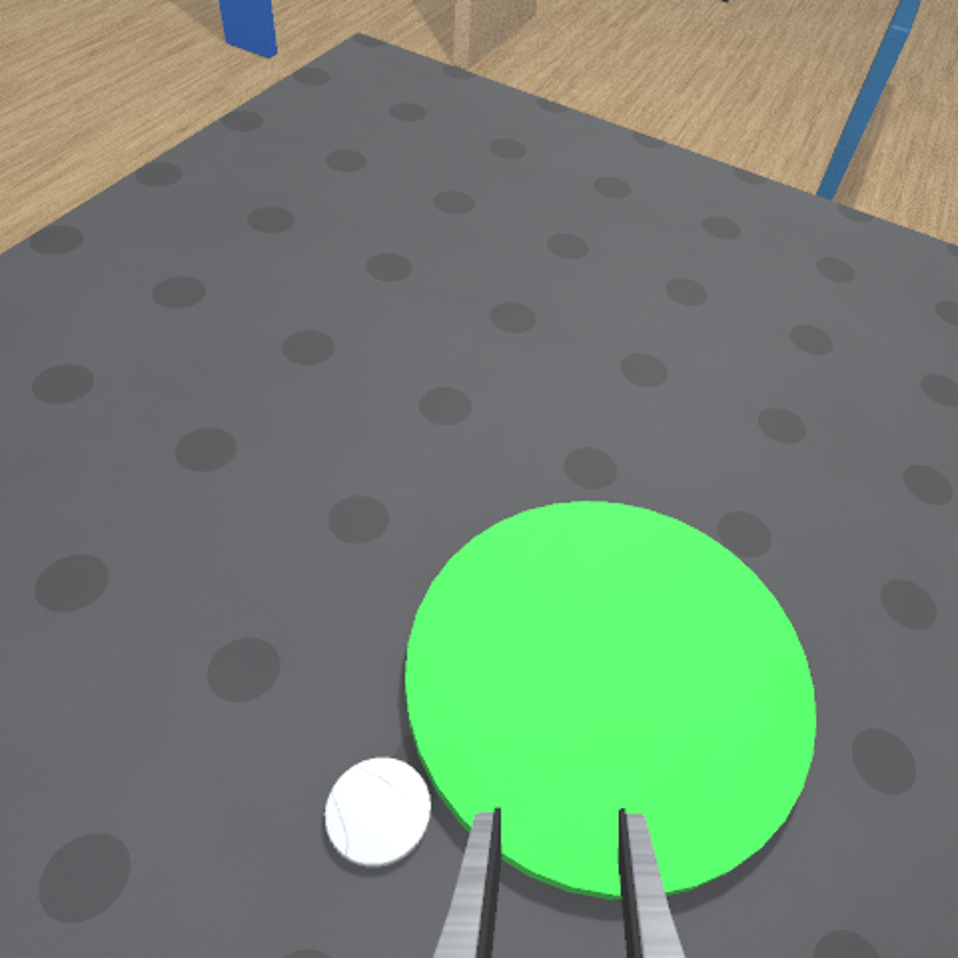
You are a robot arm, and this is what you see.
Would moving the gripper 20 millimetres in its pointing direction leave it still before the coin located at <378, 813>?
yep
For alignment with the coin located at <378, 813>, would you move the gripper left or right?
left
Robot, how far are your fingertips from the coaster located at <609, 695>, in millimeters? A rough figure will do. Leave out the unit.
55
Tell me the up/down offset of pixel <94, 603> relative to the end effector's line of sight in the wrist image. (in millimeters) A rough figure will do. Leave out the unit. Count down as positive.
-7
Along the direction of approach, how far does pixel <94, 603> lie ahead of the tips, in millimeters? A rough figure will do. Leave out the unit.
58
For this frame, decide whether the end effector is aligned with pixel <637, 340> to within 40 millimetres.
nope
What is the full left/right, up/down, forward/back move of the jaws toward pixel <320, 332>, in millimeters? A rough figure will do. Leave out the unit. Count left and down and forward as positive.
(67, -56, 133)
